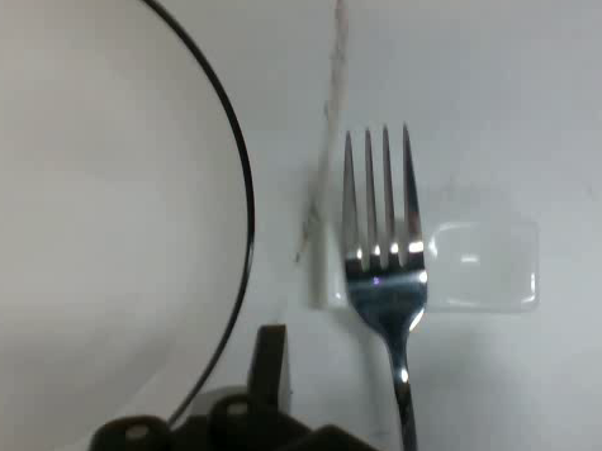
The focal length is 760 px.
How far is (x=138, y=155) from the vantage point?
27.3 centimetres

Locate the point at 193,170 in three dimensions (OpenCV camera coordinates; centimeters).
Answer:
(-3.8, -1.9, 27.0)

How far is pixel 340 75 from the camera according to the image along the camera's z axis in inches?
11.16

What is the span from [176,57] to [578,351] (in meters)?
0.18

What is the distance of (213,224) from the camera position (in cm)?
26.9

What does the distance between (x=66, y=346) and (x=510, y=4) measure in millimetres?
203

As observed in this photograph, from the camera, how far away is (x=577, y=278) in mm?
277

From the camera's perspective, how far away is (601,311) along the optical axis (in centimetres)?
27.6

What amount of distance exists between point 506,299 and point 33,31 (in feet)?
0.62

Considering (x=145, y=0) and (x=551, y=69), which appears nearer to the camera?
(x=145, y=0)

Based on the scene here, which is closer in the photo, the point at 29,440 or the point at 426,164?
the point at 29,440

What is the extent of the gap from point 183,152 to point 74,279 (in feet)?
0.19

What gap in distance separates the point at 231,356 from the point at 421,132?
107 millimetres

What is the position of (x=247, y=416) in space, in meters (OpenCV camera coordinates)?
(-0.009, 0.033, 0.131)

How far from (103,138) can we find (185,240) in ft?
0.15

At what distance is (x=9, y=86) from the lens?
27.3 cm

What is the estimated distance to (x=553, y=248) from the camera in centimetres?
27.8

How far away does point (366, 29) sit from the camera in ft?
0.94

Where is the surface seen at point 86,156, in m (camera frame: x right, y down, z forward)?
(-0.075, -0.024, 0.273)

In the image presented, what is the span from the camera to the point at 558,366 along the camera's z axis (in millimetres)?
274
